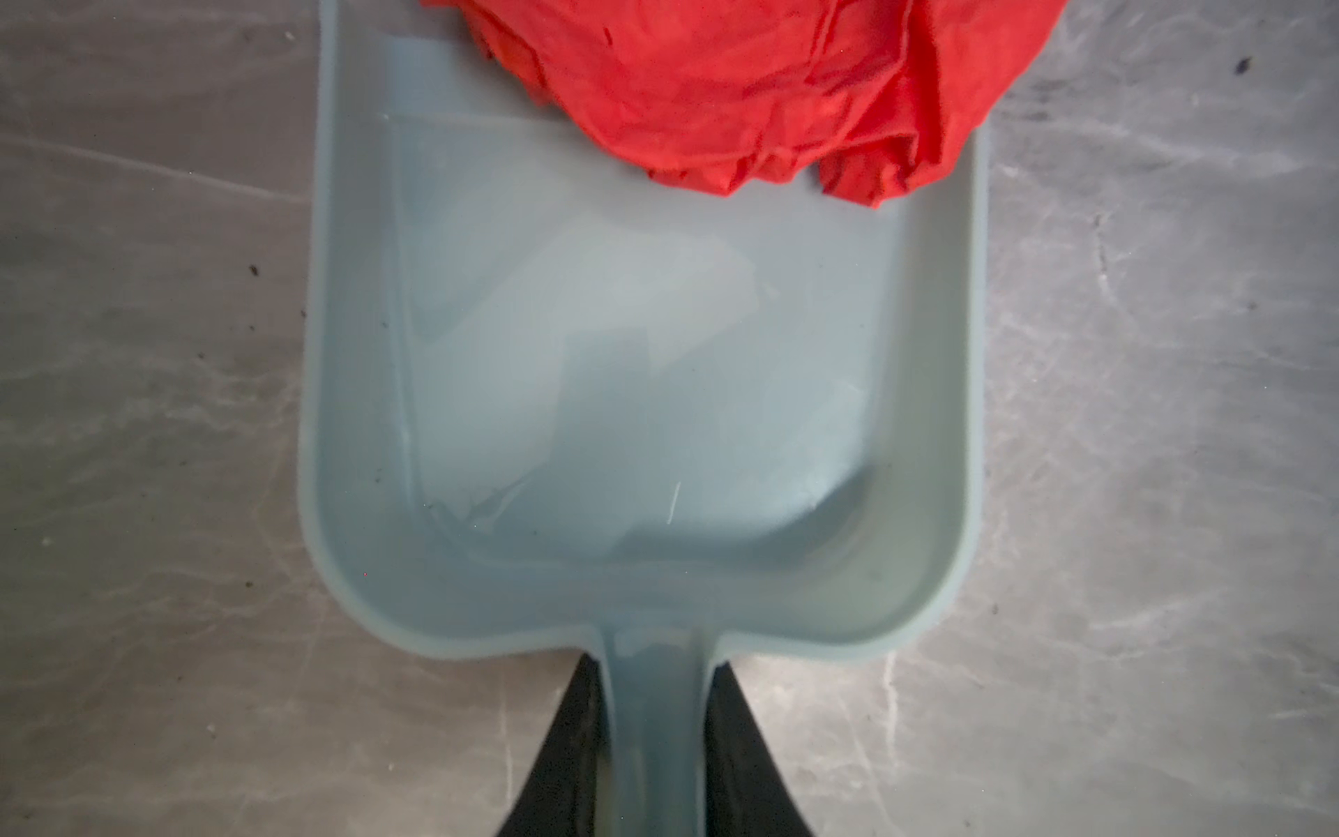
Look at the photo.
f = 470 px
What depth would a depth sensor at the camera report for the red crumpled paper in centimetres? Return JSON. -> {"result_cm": 8.8}
